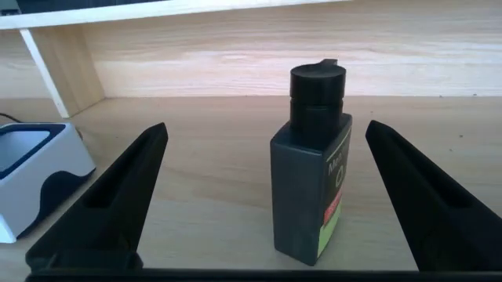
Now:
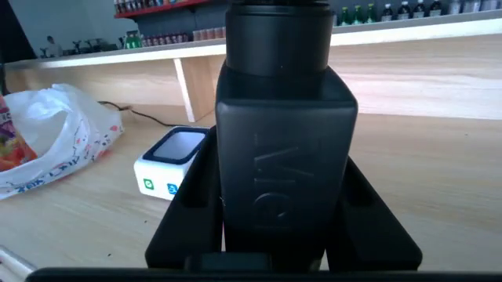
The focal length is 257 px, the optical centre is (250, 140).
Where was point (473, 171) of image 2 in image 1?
hidden
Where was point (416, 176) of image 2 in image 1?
hidden
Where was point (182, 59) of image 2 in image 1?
[33, 30]
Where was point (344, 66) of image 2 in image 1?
[248, 41]
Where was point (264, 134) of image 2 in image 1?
moved
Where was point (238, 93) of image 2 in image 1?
on the gripper
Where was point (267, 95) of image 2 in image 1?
on the gripper
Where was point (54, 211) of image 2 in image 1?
out of view
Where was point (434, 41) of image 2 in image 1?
[337, 12]
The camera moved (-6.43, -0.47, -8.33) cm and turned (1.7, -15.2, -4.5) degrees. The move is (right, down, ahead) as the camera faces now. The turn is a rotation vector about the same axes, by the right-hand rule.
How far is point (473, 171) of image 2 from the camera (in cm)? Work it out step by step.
In image 1: hidden, so can't triangulate
Depth ≈ 35.2 cm
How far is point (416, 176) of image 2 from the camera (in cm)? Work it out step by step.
In image 1: hidden, so can't triangulate
Depth ≈ 35.9 cm
